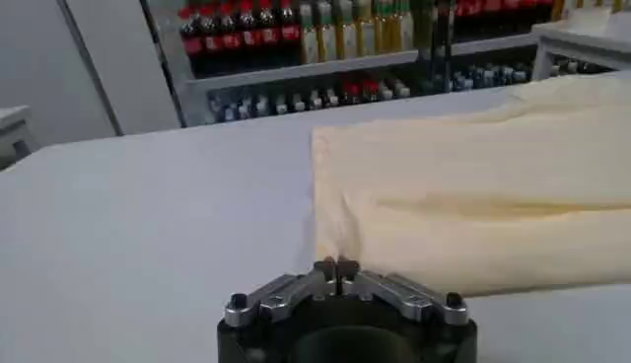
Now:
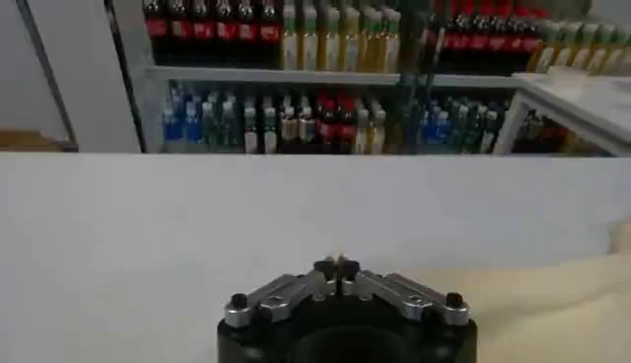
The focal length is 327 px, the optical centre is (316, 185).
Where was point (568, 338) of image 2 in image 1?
[567, 190]
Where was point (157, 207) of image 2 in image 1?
[214, 155]
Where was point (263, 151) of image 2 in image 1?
hidden
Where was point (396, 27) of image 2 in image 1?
[407, 5]
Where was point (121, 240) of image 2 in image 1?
[192, 175]
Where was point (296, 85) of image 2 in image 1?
[321, 78]
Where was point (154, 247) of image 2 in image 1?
[216, 176]
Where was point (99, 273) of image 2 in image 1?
[179, 193]
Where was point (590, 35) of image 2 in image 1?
out of view
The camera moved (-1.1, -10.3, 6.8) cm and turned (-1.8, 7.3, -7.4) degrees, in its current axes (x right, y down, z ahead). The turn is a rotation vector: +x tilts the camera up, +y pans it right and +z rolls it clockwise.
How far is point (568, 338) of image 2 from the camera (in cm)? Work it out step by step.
Match in image 1: (567, 190)
Lens distortion: small
Without the rotation = (567, 190) rotated by (1.8, -7.3, 7.4) degrees = (504, 207)
Parallax in y = 207 - 338 = -131 px
Pixels from centre = 207 - 185 = 22 px
Depth = (focal length * move down - pixels from centre * move ahead) / parallax = (327 * (-10.3) - 22 * 6.8) / (-131) = (-3368.1 - 149.6) / (-131) = -3517.7 / (-131) = 26.9 cm
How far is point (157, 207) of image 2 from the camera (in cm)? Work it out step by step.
Match in image 1: (214, 155)
Lens distortion: small
Without the rotation = (214, 155) rotated by (1.8, -7.3, 7.4) degrees = (171, 126)
Parallax in y = 126 - 207 = -81 px
Pixels from centre = 126 - 185 = -59 px
Depth = (focal length * move down - pixels from centre * move ahead) / parallax = (327 * (-10.3) - (-59) * 6.8) / (-81) = (-3368.1 - (-401.2)) / (-81) = -2966.9 / (-81) = 36.6 cm
